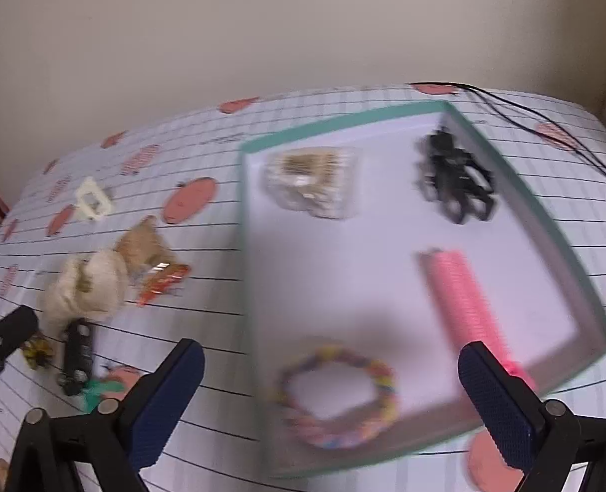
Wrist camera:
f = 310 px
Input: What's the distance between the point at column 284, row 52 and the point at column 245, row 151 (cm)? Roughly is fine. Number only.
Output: 22
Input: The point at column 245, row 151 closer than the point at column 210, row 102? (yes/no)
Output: Yes.
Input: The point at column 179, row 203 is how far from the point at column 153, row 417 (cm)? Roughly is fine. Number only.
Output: 28
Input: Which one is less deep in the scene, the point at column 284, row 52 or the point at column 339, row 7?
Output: point at column 339, row 7
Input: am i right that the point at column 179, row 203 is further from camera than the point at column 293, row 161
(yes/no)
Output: Yes.
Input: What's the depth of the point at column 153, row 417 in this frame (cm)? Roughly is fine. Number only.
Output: 7
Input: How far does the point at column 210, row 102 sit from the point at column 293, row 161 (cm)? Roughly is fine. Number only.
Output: 31
